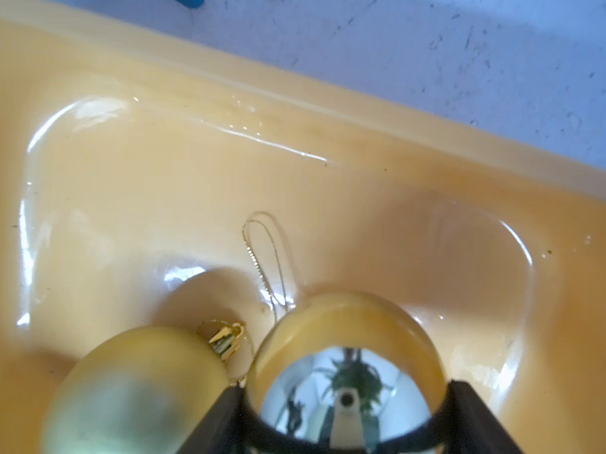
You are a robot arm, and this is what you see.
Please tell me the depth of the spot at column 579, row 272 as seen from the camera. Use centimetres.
11
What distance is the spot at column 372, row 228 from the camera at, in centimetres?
14
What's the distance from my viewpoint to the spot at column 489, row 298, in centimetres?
13
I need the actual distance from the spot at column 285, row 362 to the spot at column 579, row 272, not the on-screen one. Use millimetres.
108
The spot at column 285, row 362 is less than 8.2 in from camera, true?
Yes.
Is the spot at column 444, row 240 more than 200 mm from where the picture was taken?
No.
